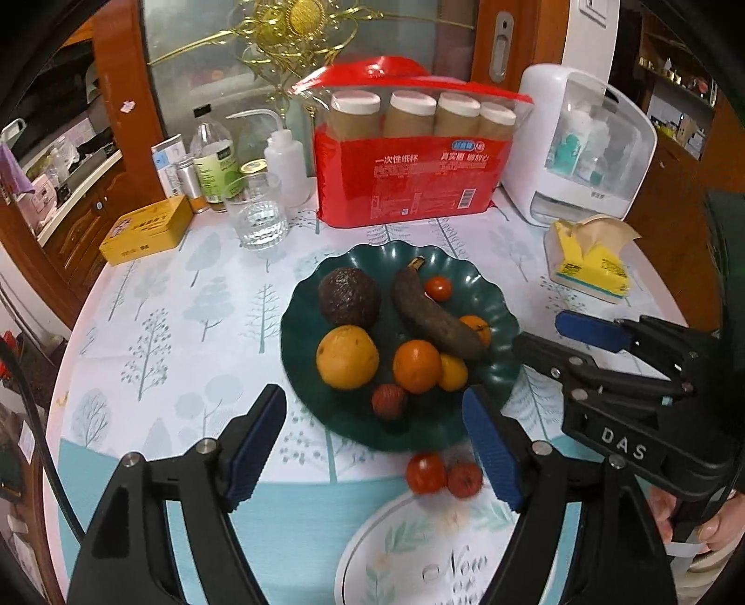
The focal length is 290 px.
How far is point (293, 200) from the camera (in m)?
0.42
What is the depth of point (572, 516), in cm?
17.5
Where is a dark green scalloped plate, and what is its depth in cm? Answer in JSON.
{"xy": [433, 423], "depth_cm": 23.2}
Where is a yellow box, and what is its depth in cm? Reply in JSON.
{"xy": [156, 227], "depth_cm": 34.6}
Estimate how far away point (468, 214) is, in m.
0.43
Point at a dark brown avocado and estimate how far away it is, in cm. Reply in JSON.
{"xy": [348, 292], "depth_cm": 25.5}
